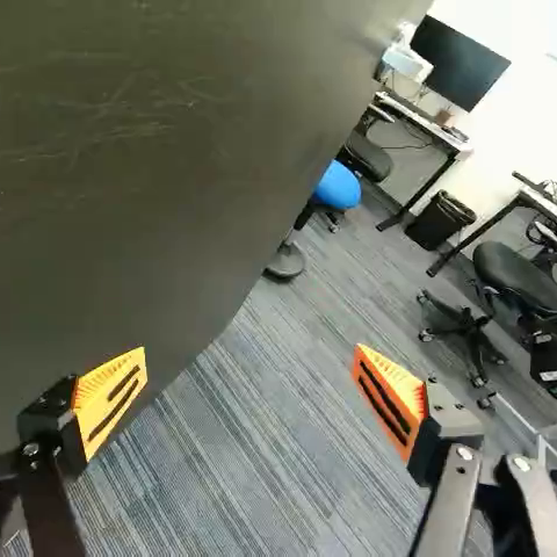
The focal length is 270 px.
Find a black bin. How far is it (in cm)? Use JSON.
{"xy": [439, 221], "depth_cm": 234.2}
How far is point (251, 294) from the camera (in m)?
1.350
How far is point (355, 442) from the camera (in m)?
1.068
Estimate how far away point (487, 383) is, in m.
1.593
